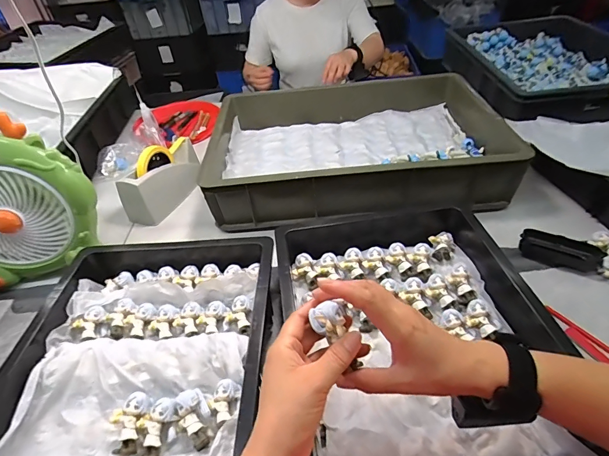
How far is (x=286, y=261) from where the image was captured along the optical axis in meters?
0.53

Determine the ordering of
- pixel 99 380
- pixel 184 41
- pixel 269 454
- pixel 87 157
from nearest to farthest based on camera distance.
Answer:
pixel 269 454 → pixel 99 380 → pixel 87 157 → pixel 184 41

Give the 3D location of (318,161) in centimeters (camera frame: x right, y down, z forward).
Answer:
(3.1, -14.4, 80.4)

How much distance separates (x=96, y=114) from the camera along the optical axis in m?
0.91

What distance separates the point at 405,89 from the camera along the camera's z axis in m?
0.89

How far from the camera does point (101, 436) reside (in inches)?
16.43

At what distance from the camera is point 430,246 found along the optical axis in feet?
1.92

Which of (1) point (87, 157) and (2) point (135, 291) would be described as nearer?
(2) point (135, 291)

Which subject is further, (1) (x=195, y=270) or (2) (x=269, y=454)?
(1) (x=195, y=270)

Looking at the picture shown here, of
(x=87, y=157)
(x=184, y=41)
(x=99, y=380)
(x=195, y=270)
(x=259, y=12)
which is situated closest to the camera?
(x=99, y=380)

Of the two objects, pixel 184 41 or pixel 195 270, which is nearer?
pixel 195 270

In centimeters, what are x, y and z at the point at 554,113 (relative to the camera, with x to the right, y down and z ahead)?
(47.0, -21.5, 69.5)

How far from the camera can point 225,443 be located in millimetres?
368

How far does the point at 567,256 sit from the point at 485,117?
305mm

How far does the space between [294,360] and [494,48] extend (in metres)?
1.00

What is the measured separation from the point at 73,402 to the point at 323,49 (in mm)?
1110

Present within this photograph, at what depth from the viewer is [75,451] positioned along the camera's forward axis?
0.41 m

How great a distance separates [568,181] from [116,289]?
0.73m

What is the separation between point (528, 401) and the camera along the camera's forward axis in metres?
0.30

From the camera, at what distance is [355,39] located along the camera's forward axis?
112.3 cm

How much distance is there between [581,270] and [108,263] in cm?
72.4

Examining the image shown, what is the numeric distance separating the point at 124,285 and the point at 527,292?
557 millimetres

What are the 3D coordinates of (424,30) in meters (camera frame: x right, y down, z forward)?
(0.552, -0.908, 1.699)
